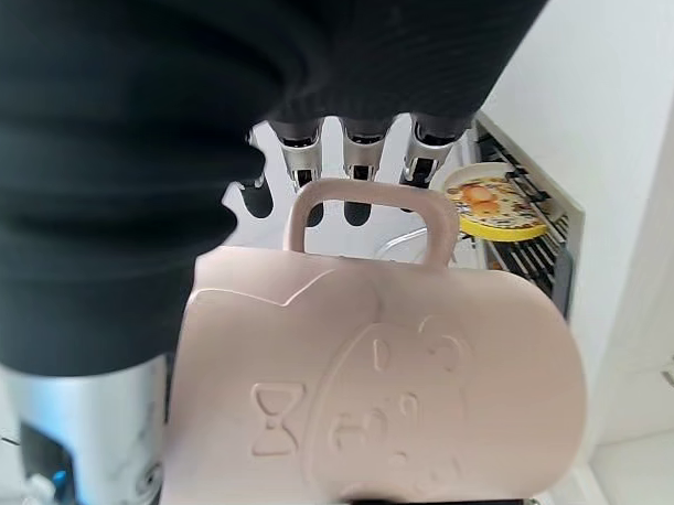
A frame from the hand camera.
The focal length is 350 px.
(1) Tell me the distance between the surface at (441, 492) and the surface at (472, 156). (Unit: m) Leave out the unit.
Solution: 0.695
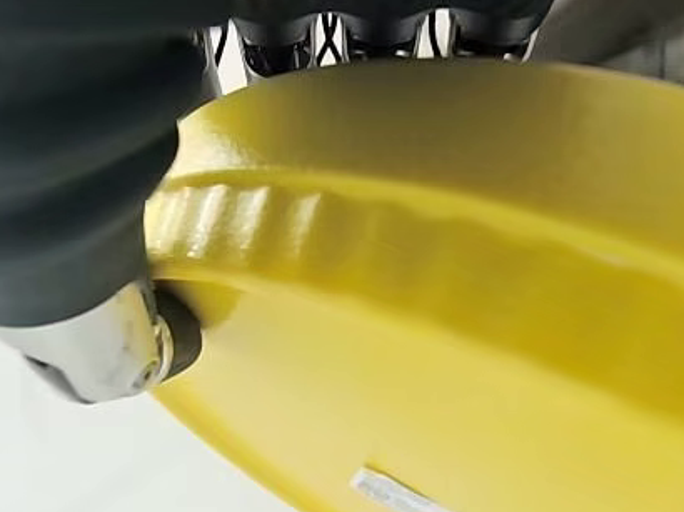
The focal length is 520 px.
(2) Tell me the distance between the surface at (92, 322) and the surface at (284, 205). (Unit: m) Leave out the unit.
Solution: 0.032
